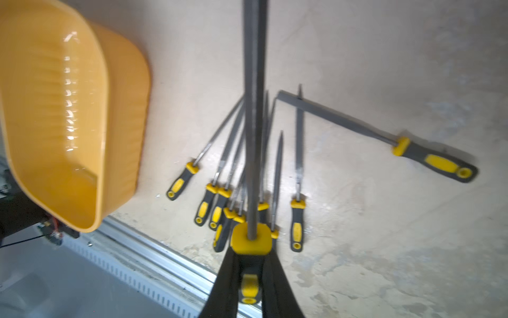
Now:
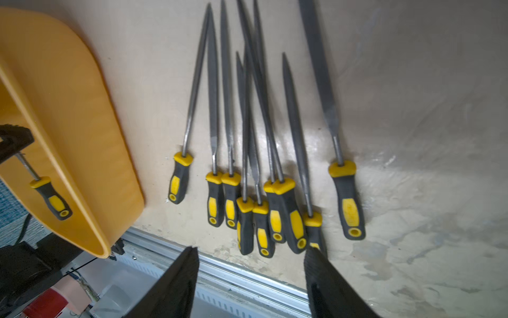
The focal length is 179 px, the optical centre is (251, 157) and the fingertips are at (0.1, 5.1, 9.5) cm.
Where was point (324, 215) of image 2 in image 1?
[280, 232]
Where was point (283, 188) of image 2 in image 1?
[260, 207]
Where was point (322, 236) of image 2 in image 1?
[275, 247]
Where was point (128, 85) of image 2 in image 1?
[168, 104]
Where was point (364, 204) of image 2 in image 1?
[305, 229]
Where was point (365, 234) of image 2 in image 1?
[302, 249]
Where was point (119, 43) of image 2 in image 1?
[175, 78]
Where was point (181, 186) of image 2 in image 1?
[182, 187]
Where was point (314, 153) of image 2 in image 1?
[284, 190]
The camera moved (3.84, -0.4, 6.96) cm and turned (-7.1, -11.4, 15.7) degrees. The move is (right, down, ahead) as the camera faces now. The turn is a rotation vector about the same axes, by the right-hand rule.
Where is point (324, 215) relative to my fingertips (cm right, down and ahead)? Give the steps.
Match in image 1: (280, 232)
Lens distortion: small, but non-square pixels can throw off triangulation
Estimated depth ~ 15.2 cm
Right of the camera ~ 6.2 cm
Down from the camera ~ 4.6 cm
Offset = (right, down, depth) - fingertips = (6.2, 4.6, 15.2) - (0.1, 5.1, 9.5) = (6.1, -0.5, 5.7) cm
Between the fingers? no
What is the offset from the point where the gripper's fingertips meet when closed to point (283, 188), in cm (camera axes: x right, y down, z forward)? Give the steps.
Match in image 1: (260, 207)
Lens distortion: small
Without the rotation = (260, 207) rotated by (7.1, 11.4, -15.7) degrees = (306, 176)
Disparity in x = 306 - 283 = 23 px
Pixels from centre = 306 - 251 = 55 px
Depth = (focal length * move right - pixels from centre * move ahead) / disparity = (179 * 3.84 - 55 * 6.96) / 23 = (687.36 - 382.8) / 23 = 304.56 / 23 = 13.2 cm
Right of the camera ~ 2.4 cm
Down from the camera ~ 2.1 cm
Offset = (right, down, depth) - fingertips = (2.4, 2.1, 13.2) - (0.1, 5.1, 9.5) = (2.3, -3.0, 3.7) cm
Between the fingers? no
